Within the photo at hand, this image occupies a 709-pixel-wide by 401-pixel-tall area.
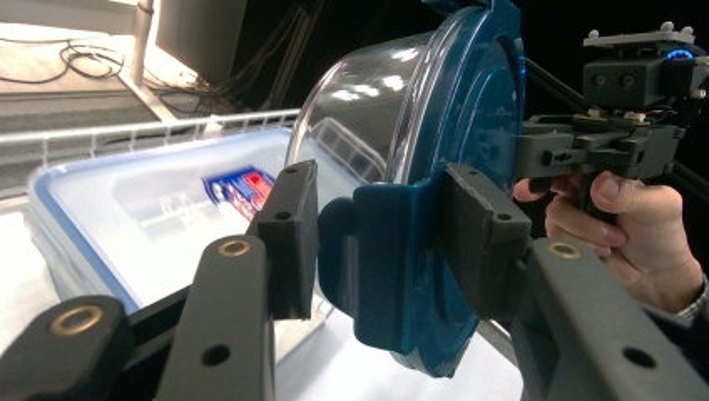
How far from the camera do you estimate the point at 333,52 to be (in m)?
1.49

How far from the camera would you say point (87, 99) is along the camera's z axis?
1571mm

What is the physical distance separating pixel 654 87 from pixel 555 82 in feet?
2.93

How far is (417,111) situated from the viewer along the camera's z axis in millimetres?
109

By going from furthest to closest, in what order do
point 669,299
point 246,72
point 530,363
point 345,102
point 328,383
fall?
1. point 246,72
2. point 328,383
3. point 669,299
4. point 345,102
5. point 530,363

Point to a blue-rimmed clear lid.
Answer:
[126, 208]

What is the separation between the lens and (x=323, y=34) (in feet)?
4.77

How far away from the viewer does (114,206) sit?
0.589 feet

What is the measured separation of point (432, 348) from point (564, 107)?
1.09 m

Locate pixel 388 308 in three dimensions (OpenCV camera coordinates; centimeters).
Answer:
(1.1, 3.4, 11.5)

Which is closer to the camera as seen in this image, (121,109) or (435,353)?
(435,353)

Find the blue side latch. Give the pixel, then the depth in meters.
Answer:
(393, 251), 0.106 meters

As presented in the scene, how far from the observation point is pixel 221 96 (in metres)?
1.93

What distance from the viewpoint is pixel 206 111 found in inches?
72.75

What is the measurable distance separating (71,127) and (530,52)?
5.473 feet

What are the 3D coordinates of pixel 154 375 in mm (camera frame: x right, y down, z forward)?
(-36, 31, 64)

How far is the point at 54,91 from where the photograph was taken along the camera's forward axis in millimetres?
1511

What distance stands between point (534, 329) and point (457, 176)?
45 mm

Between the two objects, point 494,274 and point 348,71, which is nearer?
point 494,274
